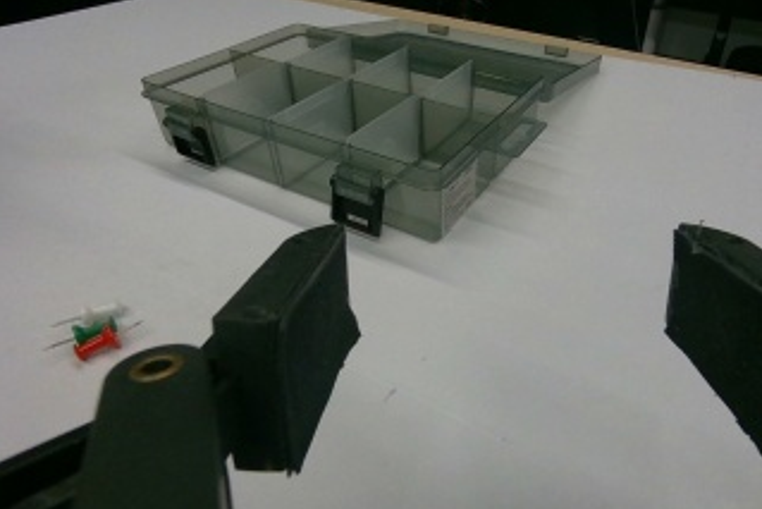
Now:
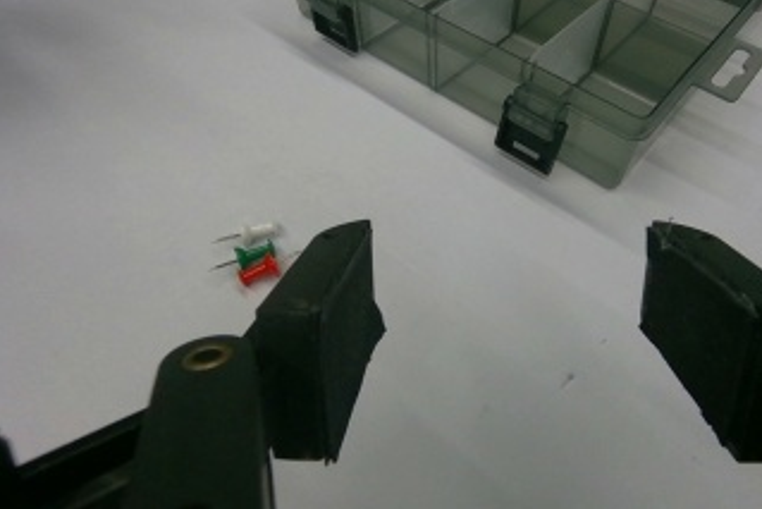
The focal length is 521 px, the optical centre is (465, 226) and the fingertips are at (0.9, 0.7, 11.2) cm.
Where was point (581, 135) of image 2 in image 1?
[405, 202]
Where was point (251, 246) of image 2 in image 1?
[91, 325]
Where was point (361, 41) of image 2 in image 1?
[219, 157]
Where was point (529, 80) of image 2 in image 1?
[348, 159]
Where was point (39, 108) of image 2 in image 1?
out of view
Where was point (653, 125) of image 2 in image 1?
[449, 177]
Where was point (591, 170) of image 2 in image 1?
[417, 230]
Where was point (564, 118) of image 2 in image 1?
[380, 183]
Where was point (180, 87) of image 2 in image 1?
[41, 207]
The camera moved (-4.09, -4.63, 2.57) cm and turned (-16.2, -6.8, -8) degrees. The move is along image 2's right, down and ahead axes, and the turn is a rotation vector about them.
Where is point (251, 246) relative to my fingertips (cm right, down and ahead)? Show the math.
In image 1: (91, 325)
Lens distortion: small
With the camera's turn undone = (91, 325) rotated by (16.2, 6.8, 8) degrees = (178, 130)
Shift in y = 130 − 246 = -116 px
Pixels from centre = 130 − 226 = -96 px
Depth = (focal length × move down − pixels from centre × move ahead) / shift = (521 × (-4.63) − (-96) × 2.57) / (-116) = (-2412.23 − (-246.72)) / (-116) = -2165.51 / (-116) = 18.7 cm
Right of the camera = (x − centre x) × depth / focal length = (251 − 465) × 18.7 / 521 = -7.7 cm
Down from the camera = (y − centre y) × depth / focal length = (246 − 226) × 18.7 / 521 = 0.7 cm
Offset = (right, down, depth) − fingertips = (-7.7, 0.7, 18.7) − (0.9, 0.7, 11.2) = (-8.6, 0.0, 7.5) cm
If I closed now, would that point be between the fingertips? no
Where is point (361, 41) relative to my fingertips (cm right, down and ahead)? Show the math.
In image 1: (219, 157)
Lens distortion: small
With the camera's turn undone = (219, 157) rotated by (16.2, 6.8, 8) degrees = (296, -27)
Shift in y = -27 − 41 = -68 px
Pixels from centre = -27 − 226 = -253 px
Depth = (focal length × move down − pixels from centre × move ahead) / shift = (521 × (-4.63) − (-253) × 2.57) / (-68) = (-2412.23 − (-650.21)) / (-68) = -1762.02 / (-68) = 25.9 cm
Right of the camera = (x − centre x) × depth / focal length = (361 − 465) × 25.9 / 521 = -5.2 cm
Down from the camera = (y − centre y) × depth / focal length = (41 − 226) × 25.9 / 521 = -9.2 cm
Offset = (right, down, depth) − fingertips = (-5.2, -9.2, 25.9) − (0.9, 0.7, 11.2) = (-6.1, -9.9, 14.7) cm
If I closed now, would that point be between the fingertips? no
